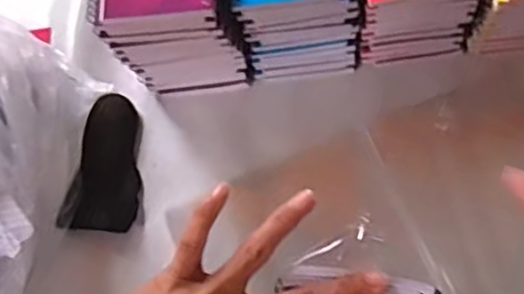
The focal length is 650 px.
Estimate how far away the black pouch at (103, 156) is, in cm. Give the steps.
Endpoints: (124, 96), (84, 232)
True span ≈ 11.9 cm
Apparent span = sqrt((124 - 84)^2 + (232 - 96)^2) = 142 px
Depth = focal length * true span / apparent span = 650 * 11.9 / 142 = 54.5 cm
